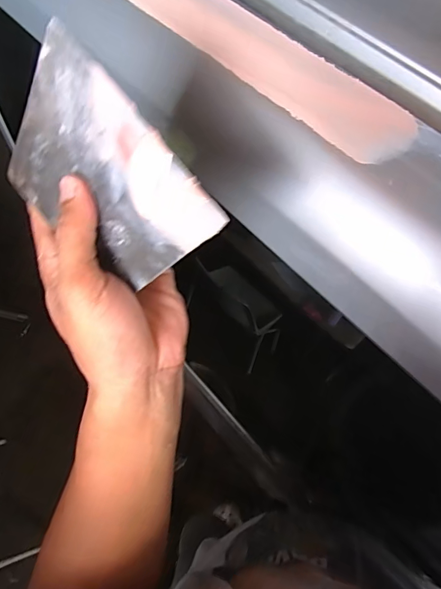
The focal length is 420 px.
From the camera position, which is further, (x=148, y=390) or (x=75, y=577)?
(x=75, y=577)

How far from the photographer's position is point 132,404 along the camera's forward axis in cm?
26.7

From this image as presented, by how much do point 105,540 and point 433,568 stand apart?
421mm

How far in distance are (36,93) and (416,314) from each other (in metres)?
0.280

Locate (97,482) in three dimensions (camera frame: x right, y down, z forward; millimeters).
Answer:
(-82, 126, 299)

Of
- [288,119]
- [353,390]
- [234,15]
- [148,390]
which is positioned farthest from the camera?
[353,390]

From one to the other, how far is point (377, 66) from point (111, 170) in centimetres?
24.6

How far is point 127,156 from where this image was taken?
0.747ft

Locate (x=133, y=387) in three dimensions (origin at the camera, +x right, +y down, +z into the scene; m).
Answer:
(-0.051, 0.055, 0.260)

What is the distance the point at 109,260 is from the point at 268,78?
19.3 cm

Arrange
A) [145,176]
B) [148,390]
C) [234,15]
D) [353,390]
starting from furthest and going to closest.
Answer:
1. [353,390]
2. [234,15]
3. [148,390]
4. [145,176]

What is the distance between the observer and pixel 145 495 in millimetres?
307

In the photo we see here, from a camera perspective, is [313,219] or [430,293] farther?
[313,219]

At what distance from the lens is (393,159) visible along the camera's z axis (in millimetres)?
276

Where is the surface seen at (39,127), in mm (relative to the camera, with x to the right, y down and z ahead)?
(-108, -101, 256)

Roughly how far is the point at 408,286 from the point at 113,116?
0.711ft

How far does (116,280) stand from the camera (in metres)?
0.249

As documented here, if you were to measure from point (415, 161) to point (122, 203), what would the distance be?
19.7 cm

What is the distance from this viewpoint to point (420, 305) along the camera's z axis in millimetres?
277

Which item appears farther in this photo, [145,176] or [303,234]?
[303,234]

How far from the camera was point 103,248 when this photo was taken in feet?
0.842

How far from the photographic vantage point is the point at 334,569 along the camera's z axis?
1.226ft

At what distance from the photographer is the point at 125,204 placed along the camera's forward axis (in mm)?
241
